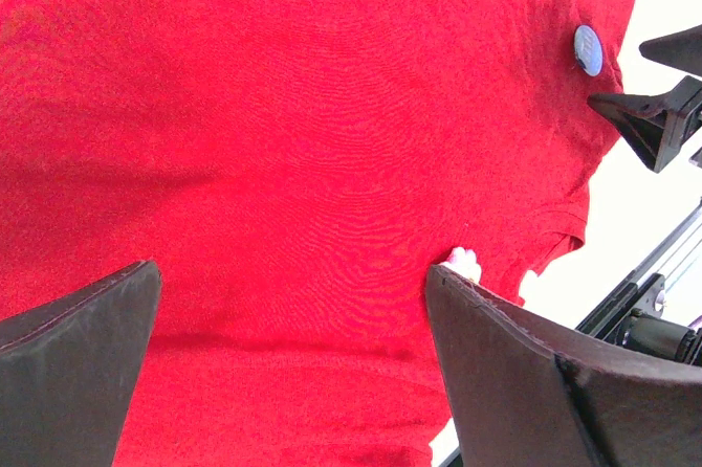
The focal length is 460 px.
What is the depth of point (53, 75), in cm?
18.0
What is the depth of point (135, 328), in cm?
12.9
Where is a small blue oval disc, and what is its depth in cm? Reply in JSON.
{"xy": [588, 47], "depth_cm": 37.3}
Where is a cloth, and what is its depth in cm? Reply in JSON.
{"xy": [277, 127], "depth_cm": 24.1}
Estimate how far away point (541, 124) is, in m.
0.375
